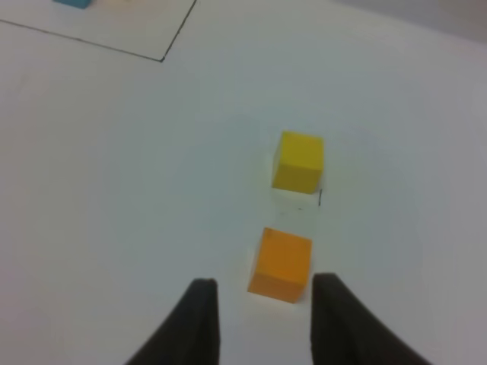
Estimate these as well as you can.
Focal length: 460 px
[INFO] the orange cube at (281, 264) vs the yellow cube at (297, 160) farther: yellow cube
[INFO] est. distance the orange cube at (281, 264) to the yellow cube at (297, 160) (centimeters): 10.6
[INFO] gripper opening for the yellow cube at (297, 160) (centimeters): 4.5
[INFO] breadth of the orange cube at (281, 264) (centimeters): 4.1
